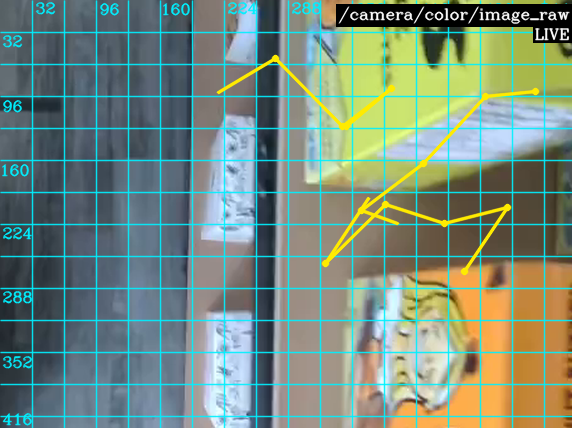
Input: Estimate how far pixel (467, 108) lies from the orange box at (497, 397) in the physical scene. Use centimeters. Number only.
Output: 6.9
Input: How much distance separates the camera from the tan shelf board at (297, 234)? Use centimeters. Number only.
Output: 31.4
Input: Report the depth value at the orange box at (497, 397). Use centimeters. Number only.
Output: 17.1
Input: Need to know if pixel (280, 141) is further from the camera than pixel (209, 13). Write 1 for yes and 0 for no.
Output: 0
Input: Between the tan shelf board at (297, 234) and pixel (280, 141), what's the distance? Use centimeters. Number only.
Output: 4.1
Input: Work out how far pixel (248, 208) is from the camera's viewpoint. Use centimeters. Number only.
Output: 79.1
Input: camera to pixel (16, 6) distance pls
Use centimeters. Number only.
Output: 103.0
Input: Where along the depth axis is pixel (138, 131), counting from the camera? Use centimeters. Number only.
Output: 104.0
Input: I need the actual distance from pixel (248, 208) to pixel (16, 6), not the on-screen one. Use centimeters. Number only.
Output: 48.7
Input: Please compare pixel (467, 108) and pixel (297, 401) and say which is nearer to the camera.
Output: pixel (467, 108)
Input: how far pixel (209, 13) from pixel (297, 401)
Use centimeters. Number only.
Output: 78.6
